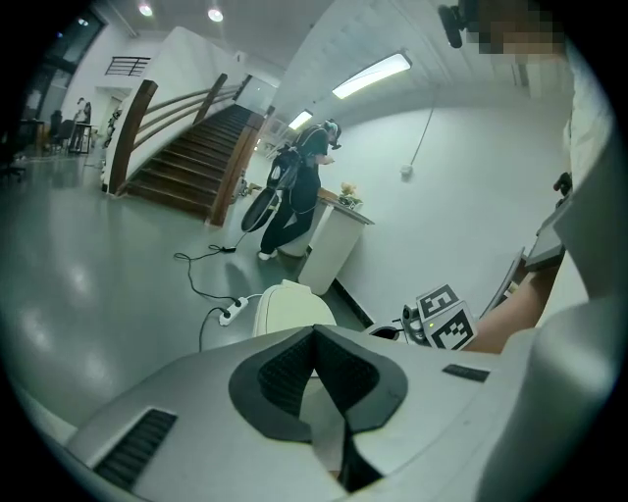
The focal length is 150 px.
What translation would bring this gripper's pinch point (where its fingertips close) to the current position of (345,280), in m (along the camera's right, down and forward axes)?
(0.306, 0.277, 1.399)

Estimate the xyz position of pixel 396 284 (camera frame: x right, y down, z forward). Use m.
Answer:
(0.631, 0.276, 1.051)

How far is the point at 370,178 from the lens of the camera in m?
1.521

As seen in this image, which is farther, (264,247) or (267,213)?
(264,247)

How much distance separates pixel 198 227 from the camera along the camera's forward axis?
1.313m

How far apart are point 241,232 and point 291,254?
70.2 centimetres

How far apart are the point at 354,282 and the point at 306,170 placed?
112.1cm

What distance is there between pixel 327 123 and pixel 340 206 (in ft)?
2.723

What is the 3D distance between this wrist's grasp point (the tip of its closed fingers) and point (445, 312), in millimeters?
167

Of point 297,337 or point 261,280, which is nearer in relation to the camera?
point 297,337

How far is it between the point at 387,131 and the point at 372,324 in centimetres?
212.2

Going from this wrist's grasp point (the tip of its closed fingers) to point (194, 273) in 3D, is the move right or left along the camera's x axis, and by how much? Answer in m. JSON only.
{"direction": "left", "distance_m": 0.814}

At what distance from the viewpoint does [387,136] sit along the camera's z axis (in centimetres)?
140.7

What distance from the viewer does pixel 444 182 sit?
34.02 inches

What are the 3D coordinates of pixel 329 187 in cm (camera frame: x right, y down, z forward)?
(20.7, -96.4, 219.3)

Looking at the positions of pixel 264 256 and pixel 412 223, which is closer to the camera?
pixel 412 223

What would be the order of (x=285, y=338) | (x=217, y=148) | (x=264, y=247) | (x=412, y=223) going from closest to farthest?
1. (x=285, y=338)
2. (x=412, y=223)
3. (x=264, y=247)
4. (x=217, y=148)

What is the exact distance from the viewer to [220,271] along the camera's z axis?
0.972 metres

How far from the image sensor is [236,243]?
4.785ft

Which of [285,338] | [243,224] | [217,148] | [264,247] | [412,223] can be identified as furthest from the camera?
[217,148]

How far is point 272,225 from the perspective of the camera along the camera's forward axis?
1413 mm

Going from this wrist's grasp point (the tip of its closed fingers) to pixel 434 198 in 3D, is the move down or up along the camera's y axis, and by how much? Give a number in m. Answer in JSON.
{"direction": "up", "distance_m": 0.445}

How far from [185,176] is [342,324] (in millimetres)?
2684

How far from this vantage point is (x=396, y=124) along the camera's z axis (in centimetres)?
130.5

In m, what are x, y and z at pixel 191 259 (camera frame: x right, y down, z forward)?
(-0.913, 0.073, 0.900)

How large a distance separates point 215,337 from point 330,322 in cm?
56.9

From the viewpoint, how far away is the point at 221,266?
1025mm
